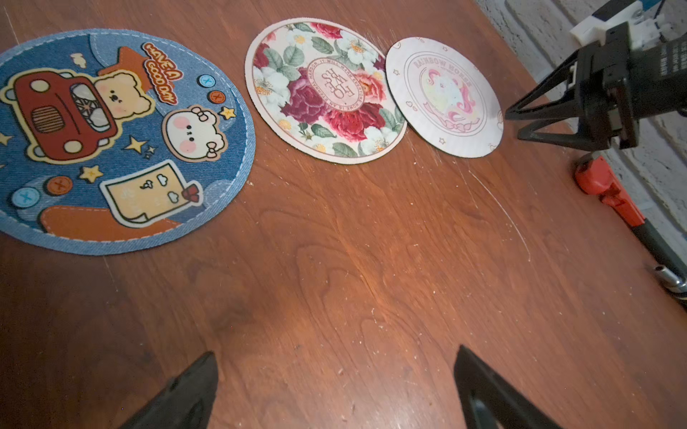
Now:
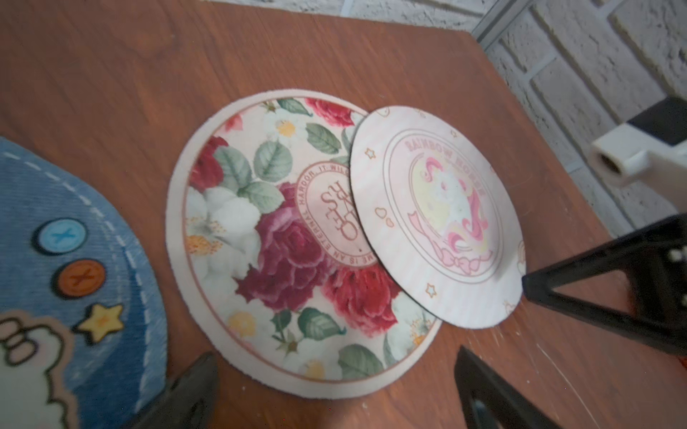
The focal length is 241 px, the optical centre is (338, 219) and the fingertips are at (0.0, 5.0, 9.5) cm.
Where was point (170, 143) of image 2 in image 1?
[241, 47]
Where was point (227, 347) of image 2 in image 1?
[278, 131]
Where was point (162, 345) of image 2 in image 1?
[252, 124]
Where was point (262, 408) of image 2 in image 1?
[296, 158]
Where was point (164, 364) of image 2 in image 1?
[254, 130]
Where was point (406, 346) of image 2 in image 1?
[372, 150]
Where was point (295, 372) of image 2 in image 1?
[310, 147]
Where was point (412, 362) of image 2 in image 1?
[375, 157]
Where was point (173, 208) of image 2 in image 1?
[248, 74]
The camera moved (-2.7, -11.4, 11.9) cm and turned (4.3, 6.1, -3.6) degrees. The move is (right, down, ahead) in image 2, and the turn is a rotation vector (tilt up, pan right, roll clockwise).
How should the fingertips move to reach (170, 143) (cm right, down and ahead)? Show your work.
Same point in image 1: (241, 47)
Lens distortion: small, but non-square pixels can throw off triangulation
Depth ≈ 12.4 cm
Right of the camera ≈ -8.7 cm
Down from the camera ≈ -3.7 cm
From the fingertips = (right, down, depth) - fingertips = (-8.7, -3.7, 12.4) - (0.0, 5.0, 9.5) = (-8.7, -8.7, 2.9) cm
Would the fingertips close on that exact spot? no
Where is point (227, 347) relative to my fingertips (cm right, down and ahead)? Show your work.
Same point in image 1: (278, 131)
Lens distortion: small, but non-square pixels can throw off triangulation
Depth ≈ 10.2 cm
Right of the camera ≈ -4.7 cm
Down from the camera ≈ 5.1 cm
From the fingertips = (right, down, depth) - fingertips = (-4.7, 5.1, 10.2) - (0.0, 5.0, 9.5) = (-4.7, 0.1, 0.7) cm
Would the fingertips close on that exact spot? maybe
